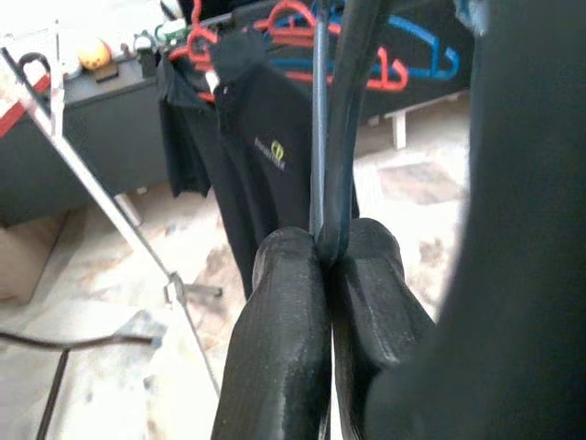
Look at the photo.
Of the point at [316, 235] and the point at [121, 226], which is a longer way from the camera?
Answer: the point at [121, 226]
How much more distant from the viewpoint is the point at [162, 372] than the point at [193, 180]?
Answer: ~16.5 centimetres
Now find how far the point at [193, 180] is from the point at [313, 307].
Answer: ~77.2 centimetres
